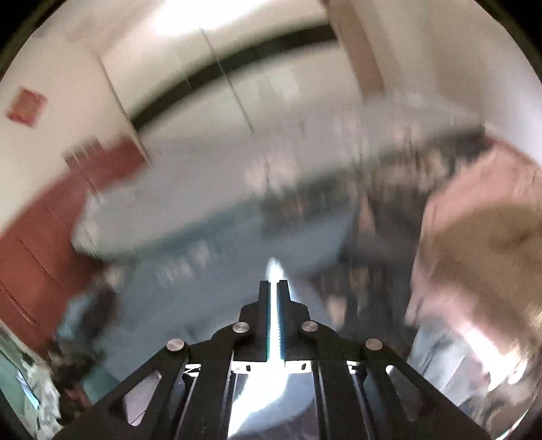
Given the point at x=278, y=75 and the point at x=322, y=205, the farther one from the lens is the point at x=278, y=75.
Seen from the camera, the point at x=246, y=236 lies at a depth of 54.3 cm.
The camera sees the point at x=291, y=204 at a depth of 56.9 cm.
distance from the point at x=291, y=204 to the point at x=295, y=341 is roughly 51.2 cm
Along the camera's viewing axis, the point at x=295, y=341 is 7.5 cm out.
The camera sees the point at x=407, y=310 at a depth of 17.9 cm.
